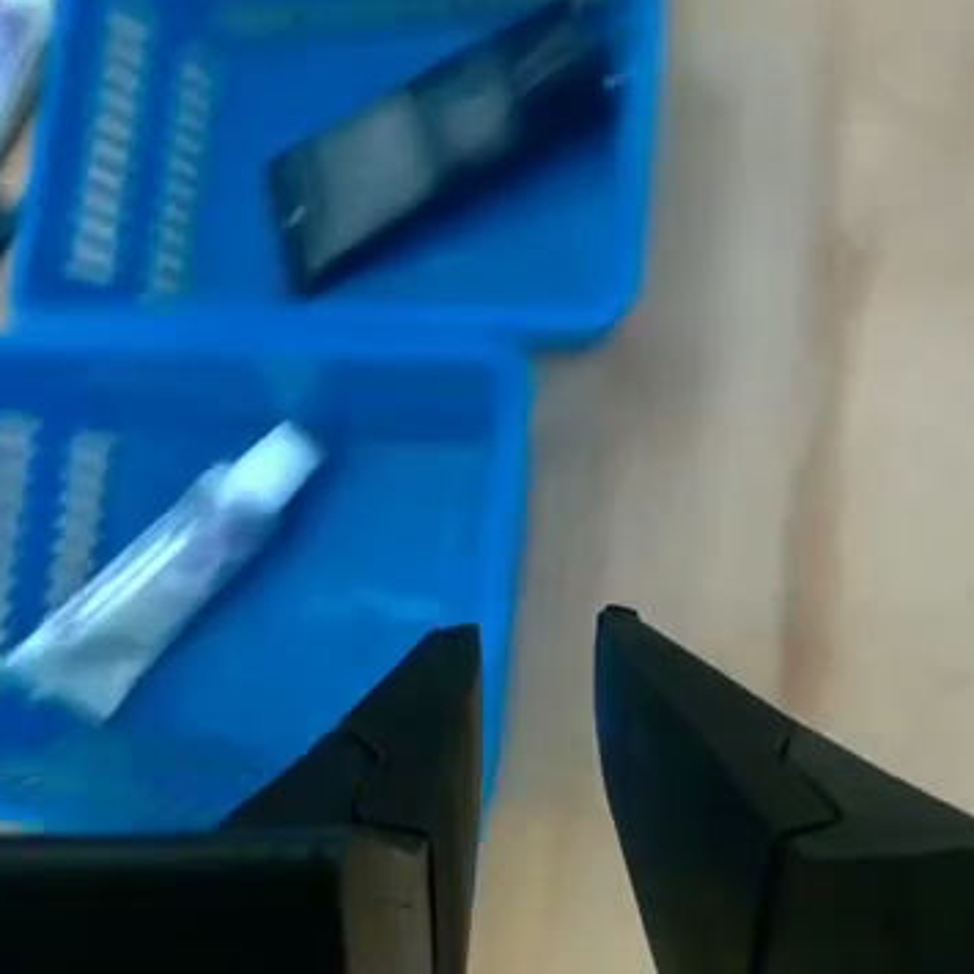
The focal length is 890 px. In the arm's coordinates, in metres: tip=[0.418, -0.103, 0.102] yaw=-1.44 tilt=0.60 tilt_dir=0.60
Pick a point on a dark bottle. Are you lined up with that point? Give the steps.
Dark bottle: pixel (440, 124)
Spot straight below the gripper: (625, 645)
Gap right in the image ≈ -0.038 m
Gap up in the image ≈ 0.127 m
Image right, in the arm's axes = (cos(yaw), sin(yaw)) = (cos(-1.44), sin(-1.44)) = (0.130, -0.991)
Image up, in the arm's axes = (-sin(yaw), cos(yaw)) = (0.991, 0.130)
Move = gap right × image right + gap up × image up = -0.038 × (0.130, -0.991) + 0.127 × (0.991, 0.130) = (0.121, 0.054) m
Target = tip + move = (0.418, -0.103) + (0.121, 0.054) = (0.539, -0.049) m
Distance to move = √(0.121² + 0.054²) = 0.133 m
Lined up (within 0.02 m)? 0.133 ≥ 0.02, so no
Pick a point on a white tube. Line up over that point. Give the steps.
White tube: pixel (152, 577)
Spot straight below the gripper: (625, 645)
Gap right in the image ≈ -0.118 m
Gap up in the image ≈ 0.018 m
Image right, in the arm's axes = (cos(yaw), sin(yaw)) = (cos(-1.44), sin(-1.44)) = (0.130, -0.991)
Image up, in the arm's axes = (-sin(yaw), cos(yaw)) = (0.991, 0.130)
Move = gap right × image right + gap up × image up = -0.118 × (0.130, -0.991) + 0.018 × (0.991, 0.130) = (0.002, 0.119) m
Target = tip + move = (0.418, -0.103) + (0.002, 0.119) = (0.420, 0.016) m
Distance to move = √(0.002² + 0.119²) = 0.119 m
Lined up before moving (within 0.02 m)? 0.119 ≥ 0.02, so no
